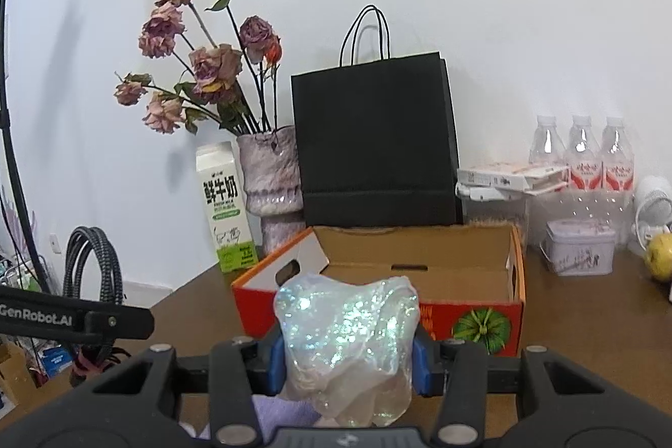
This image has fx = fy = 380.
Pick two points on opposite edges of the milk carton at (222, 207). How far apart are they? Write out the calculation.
Actual size ≈ 7.0 cm
Opposite edges: (206, 211), (244, 202)
Apparent size = √((244 − 206)² + (211 − 202)²) = 39 px
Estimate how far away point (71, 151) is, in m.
1.027
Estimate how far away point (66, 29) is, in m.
0.870
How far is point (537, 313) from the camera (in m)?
0.407
